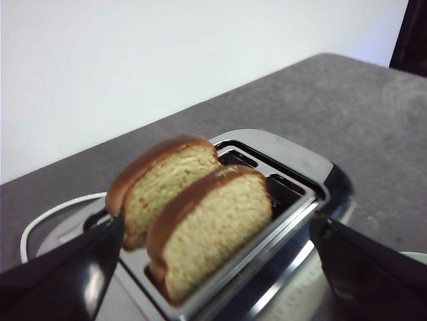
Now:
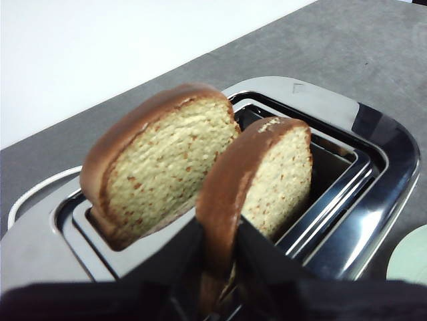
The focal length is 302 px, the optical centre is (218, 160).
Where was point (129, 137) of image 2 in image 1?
[142, 170]
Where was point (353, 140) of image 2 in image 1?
[305, 180]
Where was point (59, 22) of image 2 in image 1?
[80, 73]
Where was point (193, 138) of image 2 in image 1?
[187, 173]
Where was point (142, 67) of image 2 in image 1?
[146, 111]
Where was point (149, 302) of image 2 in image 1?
on the gripper
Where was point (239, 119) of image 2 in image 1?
[224, 160]
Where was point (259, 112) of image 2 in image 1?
[239, 155]
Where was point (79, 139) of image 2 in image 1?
[87, 172]
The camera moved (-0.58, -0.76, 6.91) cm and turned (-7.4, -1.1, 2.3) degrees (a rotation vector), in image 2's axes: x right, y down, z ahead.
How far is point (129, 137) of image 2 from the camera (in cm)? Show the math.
In image 1: (142, 170)
Lens distortion: small
With the camera's turn undone = (142, 170) rotated by (7.4, 1.1, -2.3) degrees = (148, 134)
Disparity in x = 148 - 129 = 19 px
Pixels from centre = 148 - 218 = -70 px
Depth = (focal length · move right - pixels from centre · move ahead) / disparity = (302 · (-0.58) - (-70) · 6.91) / 19 = (-175.16 - (-483.7)) / 19 = 308.54 / 19 = 16.2 cm
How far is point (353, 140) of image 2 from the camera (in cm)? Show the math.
In image 1: (305, 180)
Lens distortion: small
With the camera's turn undone = (305, 180) rotated by (7.4, 1.1, -2.3) degrees = (311, 137)
Disparity in x = 311 - 353 = -42 px
Pixels from centre = 311 - 218 = 93 px
Depth = (focal length · move right - pixels from centre · move ahead) / disparity = (302 · (-0.58) - 93 · 6.91) / (-42) = (-175.16 - 642.63) / (-42) = -817.79 / (-42) = 19.5 cm
